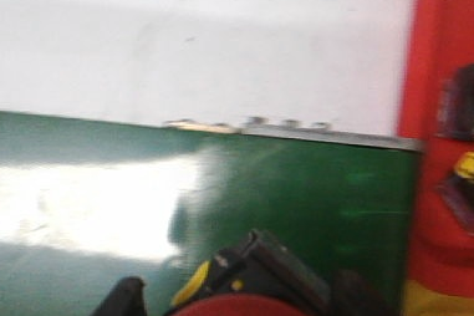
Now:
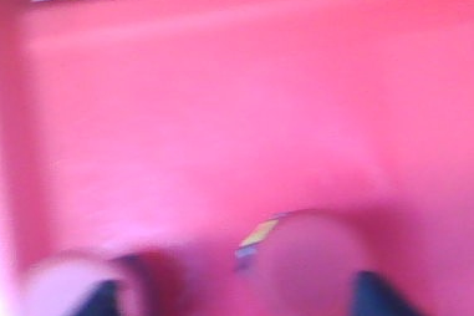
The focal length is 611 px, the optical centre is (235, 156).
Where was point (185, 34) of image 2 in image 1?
out of view
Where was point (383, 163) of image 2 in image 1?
out of view
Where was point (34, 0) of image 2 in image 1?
out of view
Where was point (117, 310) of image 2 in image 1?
on the gripper
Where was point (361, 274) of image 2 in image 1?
on the gripper
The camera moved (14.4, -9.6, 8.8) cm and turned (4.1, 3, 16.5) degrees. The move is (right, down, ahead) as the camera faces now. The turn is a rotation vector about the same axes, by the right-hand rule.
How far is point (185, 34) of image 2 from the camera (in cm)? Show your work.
Same point in image 1: out of view, so can't triangulate
Depth ≈ 27.5 cm
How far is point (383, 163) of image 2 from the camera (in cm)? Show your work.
Same point in image 1: out of view, so can't triangulate
Depth ≈ 26.5 cm
